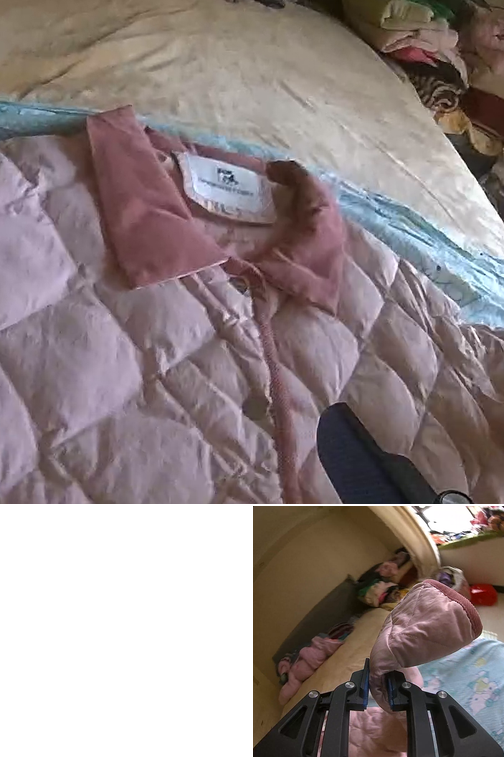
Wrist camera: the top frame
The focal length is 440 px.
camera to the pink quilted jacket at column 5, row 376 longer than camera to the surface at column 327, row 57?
Nope.
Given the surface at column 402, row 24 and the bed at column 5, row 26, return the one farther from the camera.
surface at column 402, row 24
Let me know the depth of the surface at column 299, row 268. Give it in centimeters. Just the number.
34.4
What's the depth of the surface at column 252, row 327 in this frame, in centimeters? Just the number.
29.3
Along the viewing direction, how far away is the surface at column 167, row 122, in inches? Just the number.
18.1
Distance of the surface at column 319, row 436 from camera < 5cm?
Nope.
